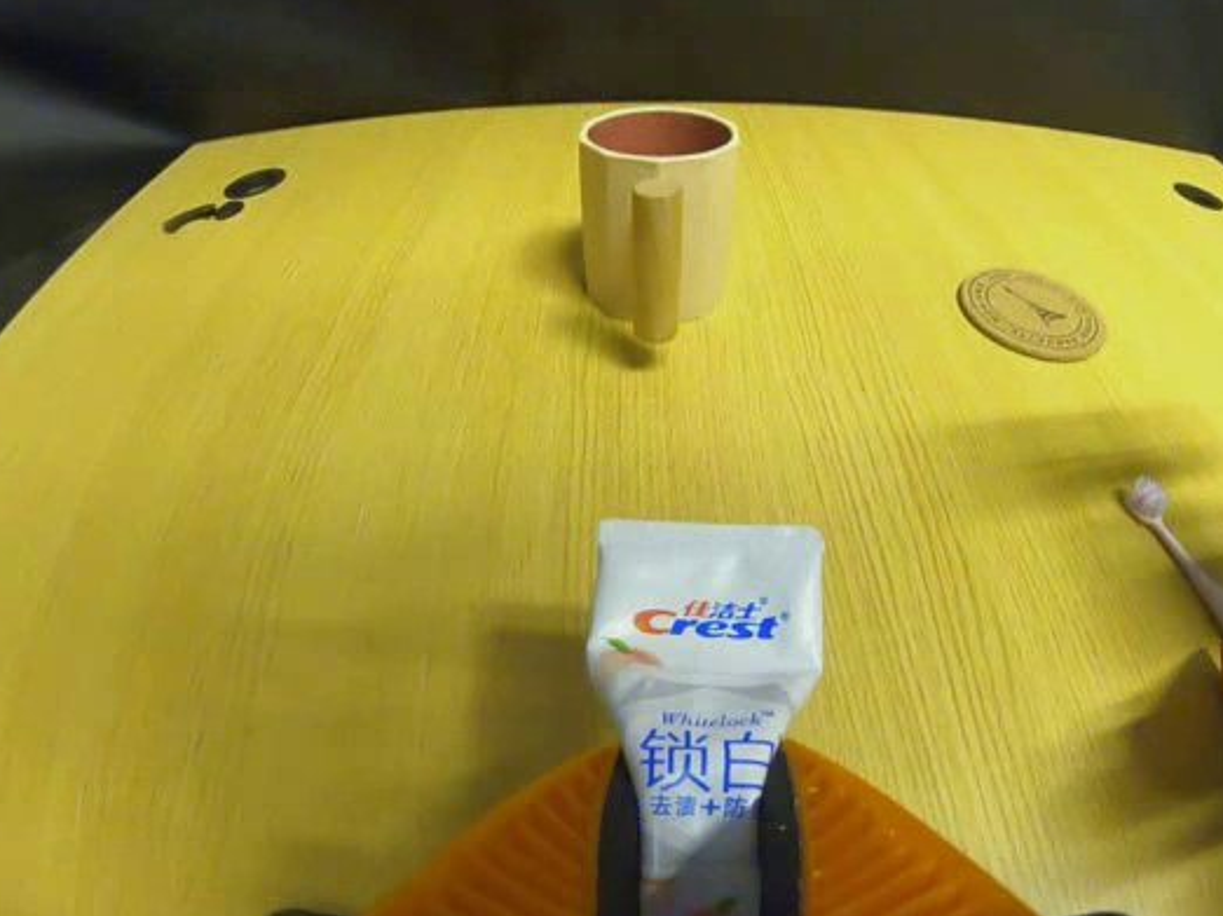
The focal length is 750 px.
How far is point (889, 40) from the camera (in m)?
0.553
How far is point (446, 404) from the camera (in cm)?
33.1
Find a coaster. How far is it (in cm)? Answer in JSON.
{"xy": [1029, 312], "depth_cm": 40.9}
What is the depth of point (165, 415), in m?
0.313
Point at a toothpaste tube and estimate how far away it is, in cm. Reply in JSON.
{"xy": [706, 640], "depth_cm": 13.4}
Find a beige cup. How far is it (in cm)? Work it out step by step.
Location: (666, 132)
Opposite edges: (581, 219), (728, 228)
Apparent size = sqrt((728 - 581)**2 + (228 - 219)**2) = 147 px
True size ~ 7.1 cm
Distance = focal length * true size / apparent size = 750 * 7.1 / 147 = 36.2 cm
